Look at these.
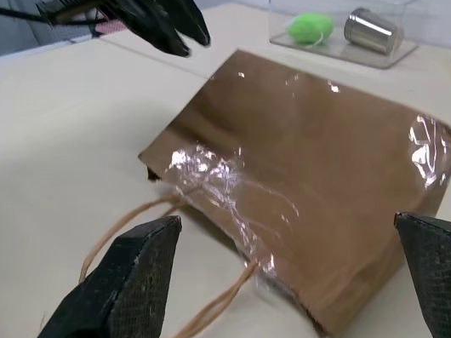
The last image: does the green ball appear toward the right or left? Right
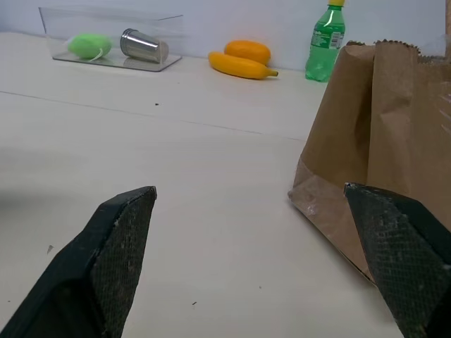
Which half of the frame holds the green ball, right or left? Left
